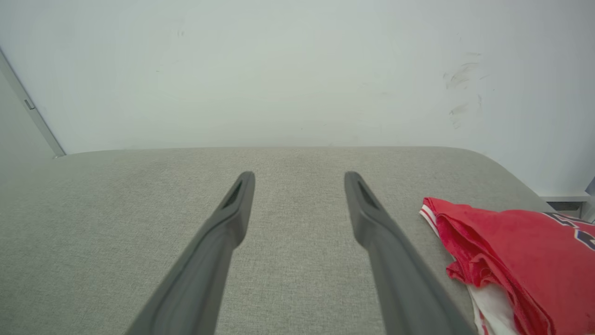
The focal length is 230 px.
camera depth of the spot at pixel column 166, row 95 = 69.2 cm
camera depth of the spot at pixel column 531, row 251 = 21.4 cm
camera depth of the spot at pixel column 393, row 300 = 6.1 cm
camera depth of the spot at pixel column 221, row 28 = 58.1 cm
